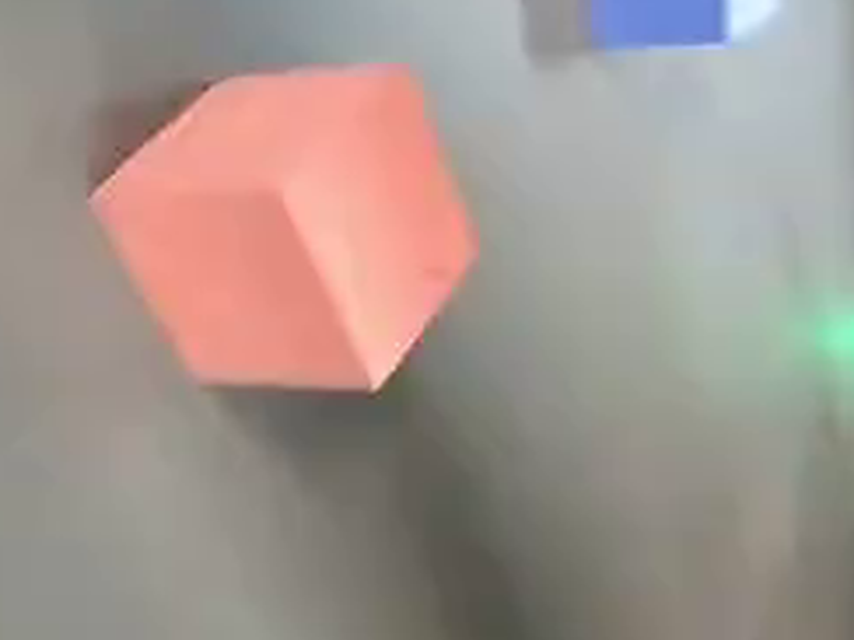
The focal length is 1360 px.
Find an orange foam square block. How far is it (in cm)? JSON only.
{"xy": [292, 232], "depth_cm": 31.5}
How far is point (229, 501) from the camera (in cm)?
38.8
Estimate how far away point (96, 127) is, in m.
0.335
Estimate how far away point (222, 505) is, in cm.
38.5
